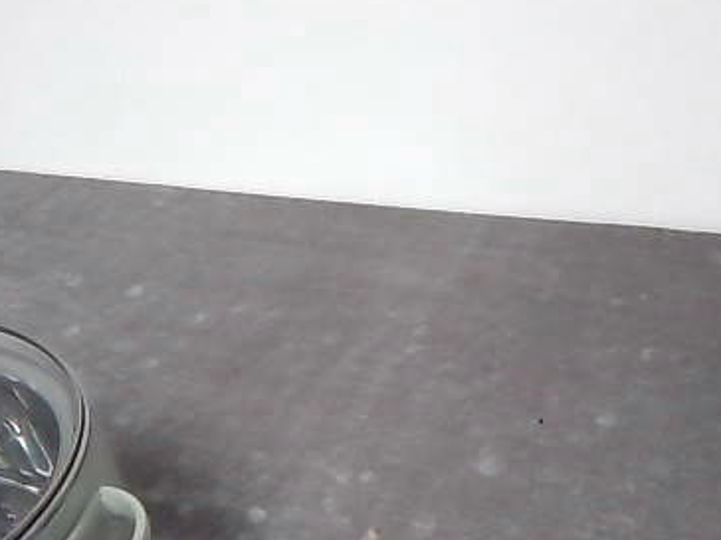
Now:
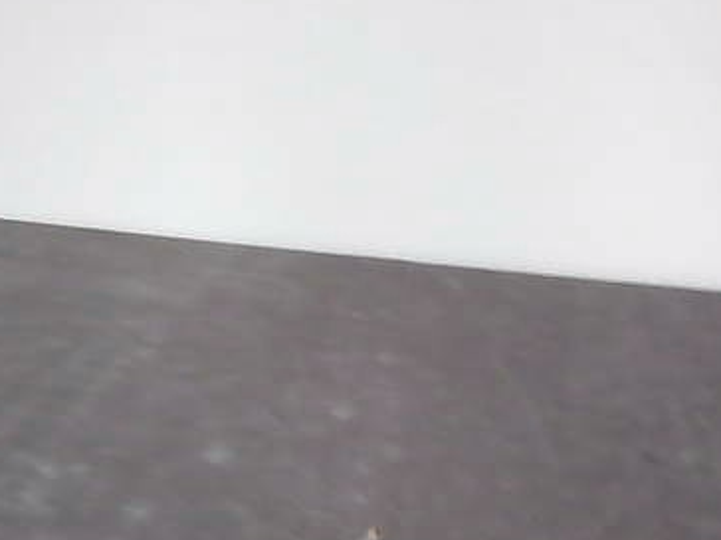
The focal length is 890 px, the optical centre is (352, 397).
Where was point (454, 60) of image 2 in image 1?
out of view
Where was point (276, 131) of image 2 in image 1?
[532, 102]
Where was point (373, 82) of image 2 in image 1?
[639, 48]
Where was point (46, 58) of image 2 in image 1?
[308, 42]
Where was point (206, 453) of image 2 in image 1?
[479, 464]
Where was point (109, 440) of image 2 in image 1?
[390, 447]
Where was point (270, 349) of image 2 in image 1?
[530, 343]
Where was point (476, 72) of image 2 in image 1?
out of view
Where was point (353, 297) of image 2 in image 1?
[610, 278]
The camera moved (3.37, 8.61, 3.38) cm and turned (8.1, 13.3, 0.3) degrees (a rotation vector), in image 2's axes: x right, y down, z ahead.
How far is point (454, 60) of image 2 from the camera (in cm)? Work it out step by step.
Same point in image 1: out of view, so can't triangulate
Depth ≈ 69.2 cm
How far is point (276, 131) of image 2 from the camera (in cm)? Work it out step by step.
Same point in image 1: (532, 102)
Lens distortion: small
With the camera's turn undone = (532, 102) rotated by (-8.1, -13.3, -0.3) degrees = (319, 240)
Disparity in y = 240 - 131 = 109 px
Pixels from centre = 240 - 397 = -157 px
Depth = (focal length × move down - pixels from centre × move ahead) / disparity = (890 × 8.61 - (-157) × 3.38) / 109 = (7662.9 - (-530.66)) / 109 = 8193.56 / 109 = 75.2 cm
